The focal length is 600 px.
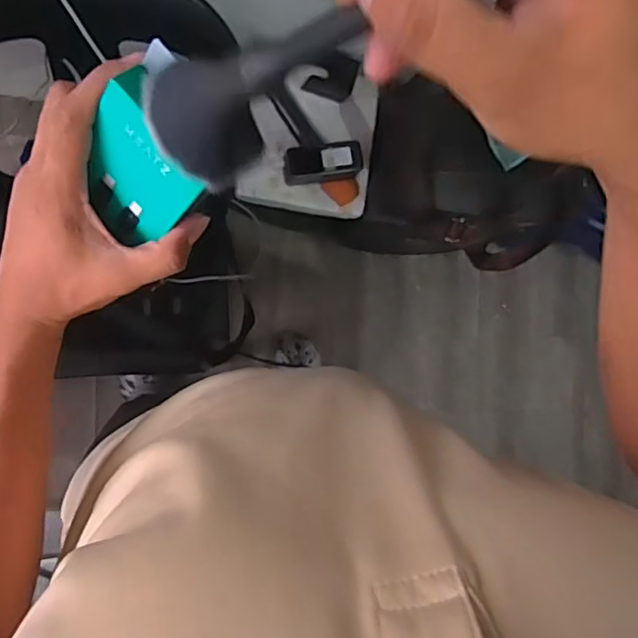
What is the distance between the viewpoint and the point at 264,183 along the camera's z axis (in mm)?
1069

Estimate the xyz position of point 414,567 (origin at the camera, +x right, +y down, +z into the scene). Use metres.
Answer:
(0.029, 0.080, 0.197)

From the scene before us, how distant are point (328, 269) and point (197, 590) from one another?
1254 millimetres

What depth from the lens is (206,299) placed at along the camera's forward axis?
99.6cm

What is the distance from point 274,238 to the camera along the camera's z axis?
1.40m

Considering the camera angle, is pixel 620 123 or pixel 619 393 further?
pixel 619 393

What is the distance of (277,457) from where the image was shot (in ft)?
0.92

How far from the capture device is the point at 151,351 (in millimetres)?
1036

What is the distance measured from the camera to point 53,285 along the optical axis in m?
0.34

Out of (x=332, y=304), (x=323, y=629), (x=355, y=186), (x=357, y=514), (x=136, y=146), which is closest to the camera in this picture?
(x=323, y=629)

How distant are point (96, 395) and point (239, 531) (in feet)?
4.12

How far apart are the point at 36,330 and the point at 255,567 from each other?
0.23 m

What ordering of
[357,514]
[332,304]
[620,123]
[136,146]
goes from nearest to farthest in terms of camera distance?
[620,123], [357,514], [136,146], [332,304]

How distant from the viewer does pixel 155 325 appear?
1.02 meters

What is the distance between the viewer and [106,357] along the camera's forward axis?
1014mm

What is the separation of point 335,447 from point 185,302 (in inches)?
29.27

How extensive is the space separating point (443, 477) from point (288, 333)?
1157 millimetres

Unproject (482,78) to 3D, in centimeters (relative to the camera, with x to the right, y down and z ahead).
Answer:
(4.7, -7.2, 19.0)

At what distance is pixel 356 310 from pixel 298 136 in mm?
498

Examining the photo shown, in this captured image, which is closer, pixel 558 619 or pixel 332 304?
pixel 558 619

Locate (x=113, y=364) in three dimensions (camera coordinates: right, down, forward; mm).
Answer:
(-369, 81, 1021)

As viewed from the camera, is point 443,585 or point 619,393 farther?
point 619,393

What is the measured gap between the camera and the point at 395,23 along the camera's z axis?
18.1 cm
